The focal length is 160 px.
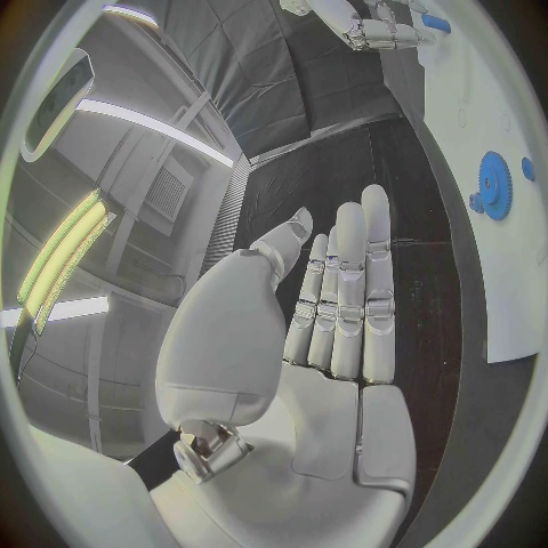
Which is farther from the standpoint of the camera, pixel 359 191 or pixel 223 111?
pixel 223 111

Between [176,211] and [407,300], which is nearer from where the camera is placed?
[407,300]

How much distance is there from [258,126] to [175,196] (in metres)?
1.30

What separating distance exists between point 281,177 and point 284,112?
437 millimetres

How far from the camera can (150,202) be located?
1387mm

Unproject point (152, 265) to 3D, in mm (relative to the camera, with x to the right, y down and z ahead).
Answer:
(-1403, -86, 1420)

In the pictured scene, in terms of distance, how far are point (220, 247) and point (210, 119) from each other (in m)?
2.19

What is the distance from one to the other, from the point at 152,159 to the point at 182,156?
54.0 centimetres

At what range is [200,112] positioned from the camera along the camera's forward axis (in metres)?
1.88

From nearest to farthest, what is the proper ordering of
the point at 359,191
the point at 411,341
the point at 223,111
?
the point at 411,341, the point at 359,191, the point at 223,111

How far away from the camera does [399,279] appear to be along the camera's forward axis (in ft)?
1.85

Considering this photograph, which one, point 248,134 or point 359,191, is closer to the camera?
point 359,191

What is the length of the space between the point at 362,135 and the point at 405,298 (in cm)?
87.5

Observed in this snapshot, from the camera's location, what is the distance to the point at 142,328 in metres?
1.22

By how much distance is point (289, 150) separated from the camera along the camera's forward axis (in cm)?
117.4

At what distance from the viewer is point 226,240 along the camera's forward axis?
1.26m

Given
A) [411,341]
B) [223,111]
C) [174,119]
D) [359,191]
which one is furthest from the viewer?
[174,119]

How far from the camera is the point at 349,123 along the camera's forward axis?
2.875 ft

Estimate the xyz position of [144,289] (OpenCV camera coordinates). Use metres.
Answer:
(-1.428, 0.125, 1.314)

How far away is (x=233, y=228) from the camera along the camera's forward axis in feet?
4.13

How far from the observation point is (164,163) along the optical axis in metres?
1.50

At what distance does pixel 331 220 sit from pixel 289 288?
36.9 cm

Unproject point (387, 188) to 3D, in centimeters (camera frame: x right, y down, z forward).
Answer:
(57.8, -36.0, 64.3)
